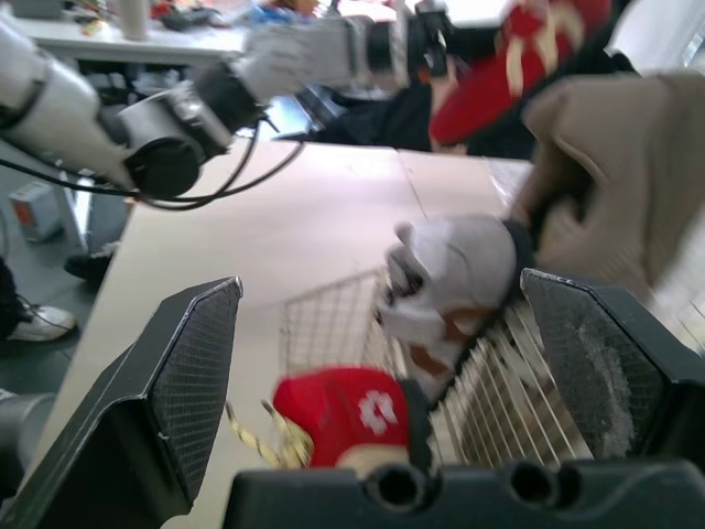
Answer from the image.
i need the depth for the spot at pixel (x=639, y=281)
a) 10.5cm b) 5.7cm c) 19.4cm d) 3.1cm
c) 19.4cm
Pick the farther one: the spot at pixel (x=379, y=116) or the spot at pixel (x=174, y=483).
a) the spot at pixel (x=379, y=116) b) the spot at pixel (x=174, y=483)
a) the spot at pixel (x=379, y=116)
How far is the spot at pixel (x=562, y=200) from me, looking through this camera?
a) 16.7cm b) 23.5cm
b) 23.5cm
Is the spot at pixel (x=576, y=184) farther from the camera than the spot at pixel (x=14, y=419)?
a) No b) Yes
a) No
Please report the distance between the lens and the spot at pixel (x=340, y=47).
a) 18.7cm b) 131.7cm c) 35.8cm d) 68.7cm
c) 35.8cm
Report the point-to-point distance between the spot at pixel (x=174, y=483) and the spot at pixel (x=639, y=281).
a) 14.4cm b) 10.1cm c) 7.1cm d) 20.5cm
d) 20.5cm
